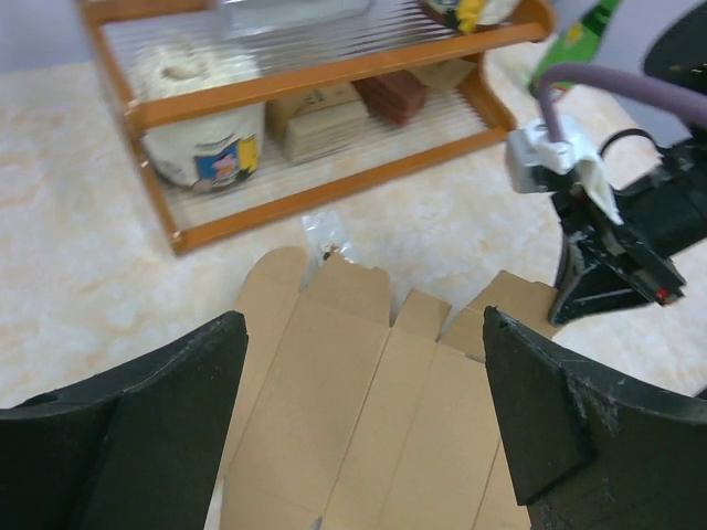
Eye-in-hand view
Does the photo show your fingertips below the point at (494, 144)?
Yes
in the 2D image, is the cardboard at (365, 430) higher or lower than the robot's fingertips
Lower
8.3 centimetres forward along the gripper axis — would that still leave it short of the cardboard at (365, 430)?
No
